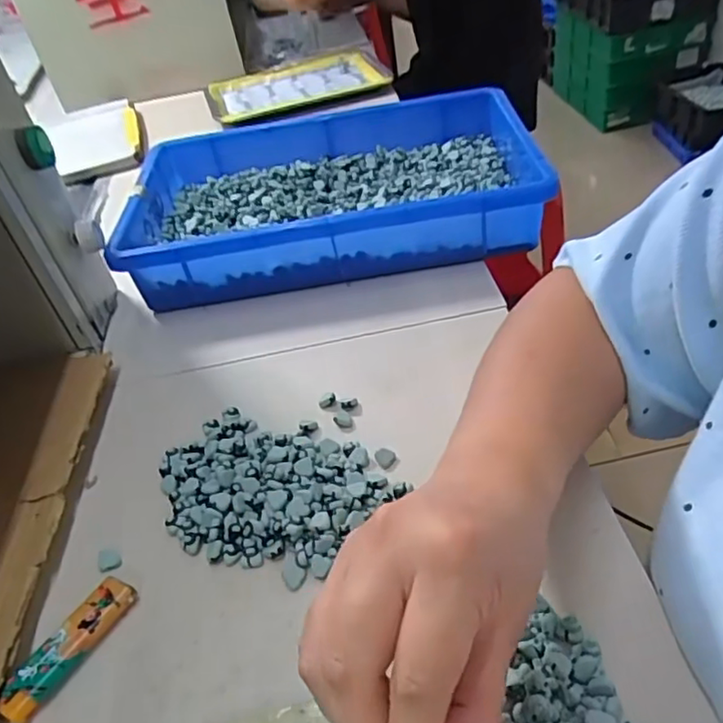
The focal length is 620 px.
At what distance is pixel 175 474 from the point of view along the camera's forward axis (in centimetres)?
39.3

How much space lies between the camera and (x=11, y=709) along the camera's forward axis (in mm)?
280

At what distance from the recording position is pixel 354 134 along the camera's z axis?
0.701m

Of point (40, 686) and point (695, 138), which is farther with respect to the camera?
point (695, 138)

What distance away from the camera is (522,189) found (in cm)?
50.2

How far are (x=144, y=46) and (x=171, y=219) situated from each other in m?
0.594

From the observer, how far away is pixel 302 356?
48.9 centimetres

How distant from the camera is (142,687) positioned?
0.949 ft

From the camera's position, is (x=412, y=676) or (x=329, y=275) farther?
(x=329, y=275)

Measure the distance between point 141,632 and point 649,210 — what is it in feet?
1.121

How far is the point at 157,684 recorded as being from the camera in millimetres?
289

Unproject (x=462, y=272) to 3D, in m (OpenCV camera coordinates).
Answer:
(0.088, -0.074, 0.549)

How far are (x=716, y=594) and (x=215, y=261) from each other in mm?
428

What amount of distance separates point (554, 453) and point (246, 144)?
22.11 inches

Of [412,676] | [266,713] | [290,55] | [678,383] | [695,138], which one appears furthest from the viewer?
[695,138]

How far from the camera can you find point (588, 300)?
1.114ft

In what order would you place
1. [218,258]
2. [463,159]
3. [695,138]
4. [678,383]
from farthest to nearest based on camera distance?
[695,138] > [463,159] > [218,258] > [678,383]

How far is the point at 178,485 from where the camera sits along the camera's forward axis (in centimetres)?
38.6

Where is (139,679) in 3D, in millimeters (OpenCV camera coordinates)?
(-111, 159, 293)

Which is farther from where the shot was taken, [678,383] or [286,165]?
[286,165]

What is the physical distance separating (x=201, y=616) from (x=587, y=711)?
197 millimetres

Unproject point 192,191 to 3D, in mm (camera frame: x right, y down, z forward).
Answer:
(-177, -174, 698)

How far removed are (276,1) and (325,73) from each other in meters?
0.210
